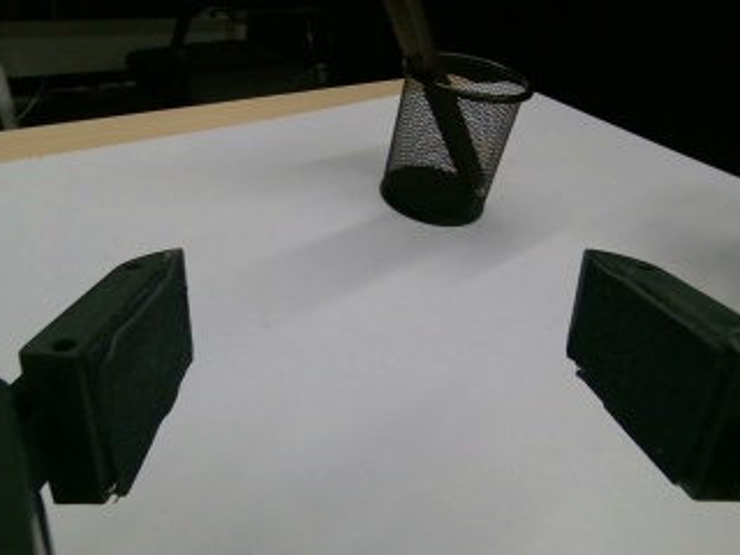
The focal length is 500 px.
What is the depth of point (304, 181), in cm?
39.2
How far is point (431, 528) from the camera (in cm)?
19.5
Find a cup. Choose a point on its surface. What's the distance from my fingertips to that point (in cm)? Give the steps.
Where the fingertips would meet: at (393, 286), depth ≈ 11.2 cm
Cup: at (454, 139), depth ≈ 33.0 cm
Ahead = object depth - fingertip depth = 33.0 - 11.2 = 21.8 cm
Right of the fingertips ≈ 5.9 cm
Down from the fingertips ≈ -9.3 cm
Straight-line distance = √(ahead² + right² + down²) = √(21.8² + 5.9² + (-9.3)²) = 24.4 cm
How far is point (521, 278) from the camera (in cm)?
33.4
